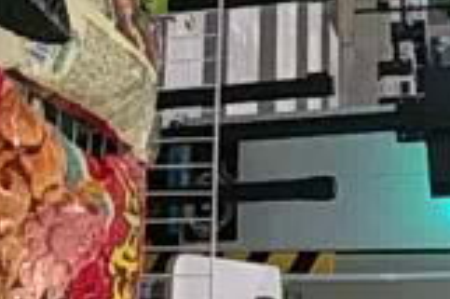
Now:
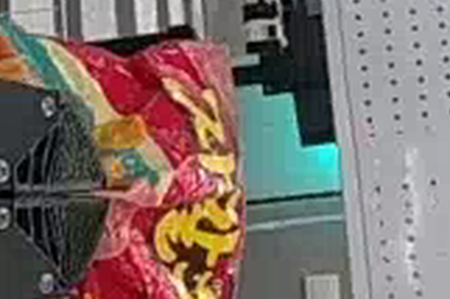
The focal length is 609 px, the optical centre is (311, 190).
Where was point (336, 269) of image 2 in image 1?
out of view
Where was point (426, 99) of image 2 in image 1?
out of view
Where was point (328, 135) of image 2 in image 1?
out of view
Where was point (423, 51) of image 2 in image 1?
out of view
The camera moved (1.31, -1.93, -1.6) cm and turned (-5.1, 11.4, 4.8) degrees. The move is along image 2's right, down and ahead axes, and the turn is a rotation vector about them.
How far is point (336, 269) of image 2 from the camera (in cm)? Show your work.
Same point in image 1: out of view, so can't triangulate
Estimated depth ≈ 217.2 cm
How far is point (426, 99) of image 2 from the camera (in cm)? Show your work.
Same point in image 1: out of view, so can't triangulate
Estimated depth ≈ 55.6 cm
